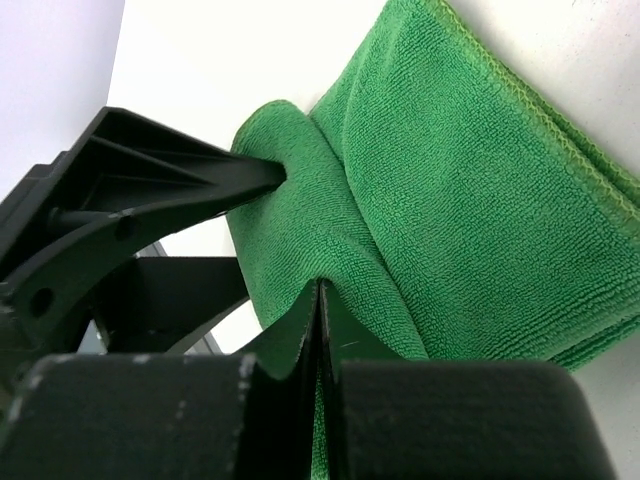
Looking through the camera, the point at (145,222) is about 13 cm away.
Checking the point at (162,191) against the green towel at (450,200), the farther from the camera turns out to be the point at (162,191).
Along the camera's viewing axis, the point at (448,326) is 13 cm out.
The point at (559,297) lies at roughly 11 cm from the camera.
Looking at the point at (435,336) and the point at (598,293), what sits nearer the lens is the point at (598,293).
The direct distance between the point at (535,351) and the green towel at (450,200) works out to 5 cm.
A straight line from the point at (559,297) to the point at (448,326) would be 4 cm long.
